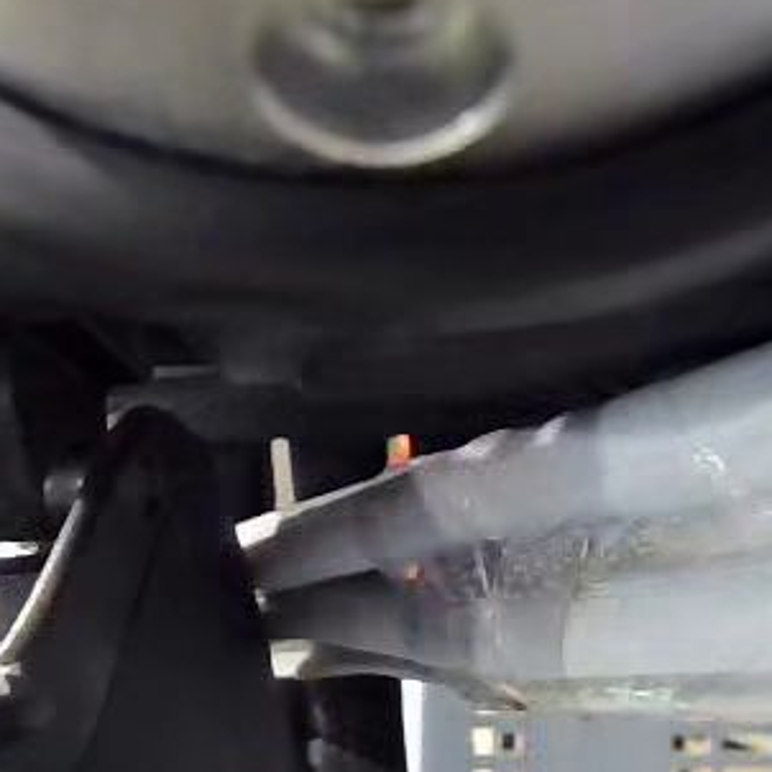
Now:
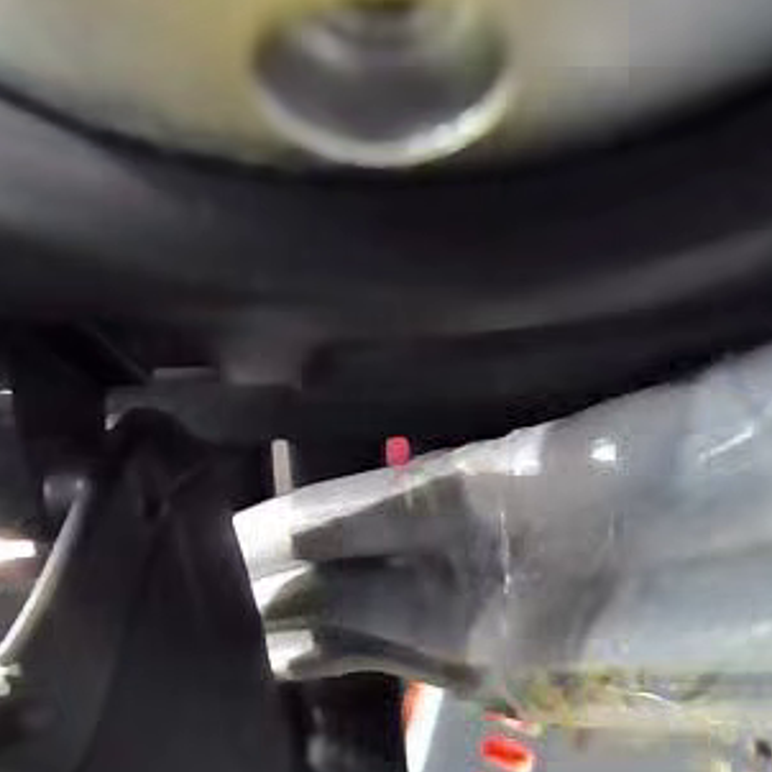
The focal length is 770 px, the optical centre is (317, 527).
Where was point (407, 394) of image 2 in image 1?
on the gripper
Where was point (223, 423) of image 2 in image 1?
on the gripper
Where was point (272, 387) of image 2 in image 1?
on the gripper
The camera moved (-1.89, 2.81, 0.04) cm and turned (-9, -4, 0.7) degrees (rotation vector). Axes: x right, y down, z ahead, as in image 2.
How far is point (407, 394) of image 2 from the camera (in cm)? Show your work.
Match in image 1: it moves with the camera, so can't triangulate
Depth ≈ 6.6 cm
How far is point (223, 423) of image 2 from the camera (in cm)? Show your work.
Match in image 1: it moves with the camera, so can't triangulate
Depth ≈ 7.2 cm
